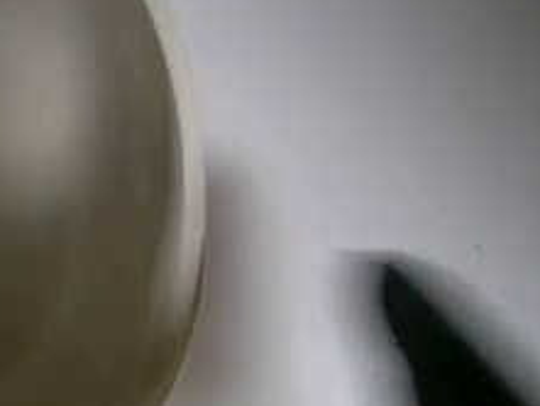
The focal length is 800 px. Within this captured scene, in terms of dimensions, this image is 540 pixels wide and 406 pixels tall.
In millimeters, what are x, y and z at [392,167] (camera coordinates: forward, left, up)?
(223, -30, 9)

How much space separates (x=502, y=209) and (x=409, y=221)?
2.2 cm

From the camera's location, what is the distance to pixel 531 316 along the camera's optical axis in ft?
0.70

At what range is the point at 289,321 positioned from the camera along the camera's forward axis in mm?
211

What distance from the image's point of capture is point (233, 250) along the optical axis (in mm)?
216

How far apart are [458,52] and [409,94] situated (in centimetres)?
1.7

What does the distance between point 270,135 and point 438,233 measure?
50mm

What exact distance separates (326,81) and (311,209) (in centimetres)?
3.5

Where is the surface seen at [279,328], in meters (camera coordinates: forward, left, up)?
(0.210, -0.002, -0.033)

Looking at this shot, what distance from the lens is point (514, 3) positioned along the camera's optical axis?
0.769ft

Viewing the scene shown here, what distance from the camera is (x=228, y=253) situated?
0.707ft

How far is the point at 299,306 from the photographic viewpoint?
21.2cm

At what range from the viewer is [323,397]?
0.674 feet

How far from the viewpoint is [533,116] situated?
0.23 m

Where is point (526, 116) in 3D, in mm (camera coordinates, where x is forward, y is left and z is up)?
(226, -63, 21)

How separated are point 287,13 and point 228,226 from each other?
0.06 m

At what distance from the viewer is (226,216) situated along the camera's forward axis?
0.22m
